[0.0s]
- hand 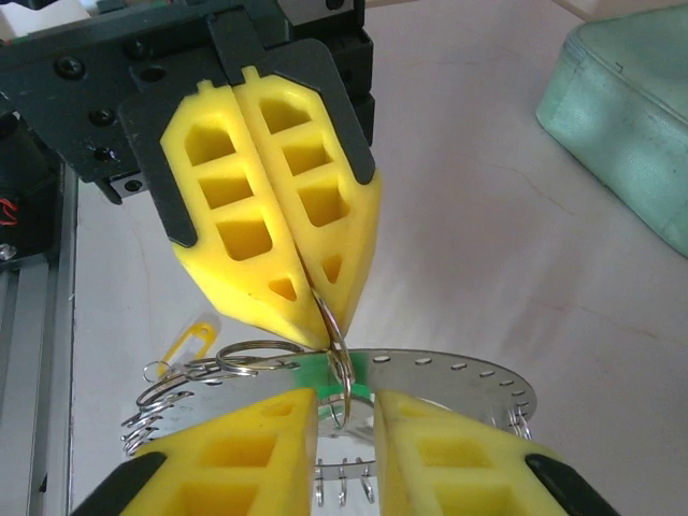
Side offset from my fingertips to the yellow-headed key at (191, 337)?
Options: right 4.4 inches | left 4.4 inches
left 4.4 inches
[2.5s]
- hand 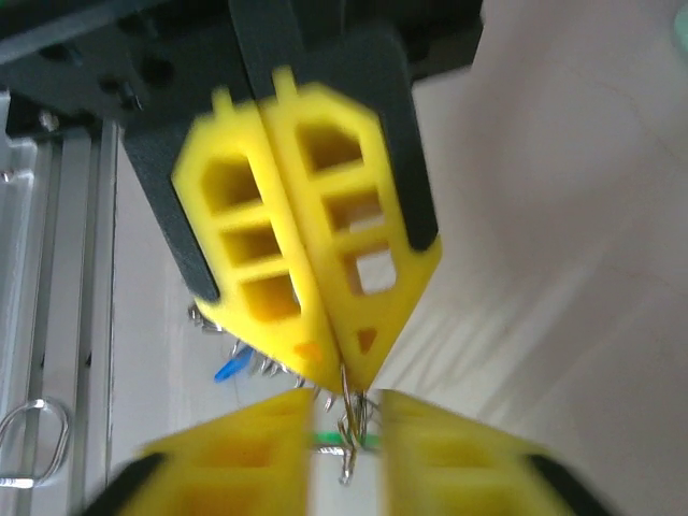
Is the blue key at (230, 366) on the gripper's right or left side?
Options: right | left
left
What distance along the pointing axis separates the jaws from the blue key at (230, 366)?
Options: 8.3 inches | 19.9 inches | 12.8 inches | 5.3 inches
5.3 inches
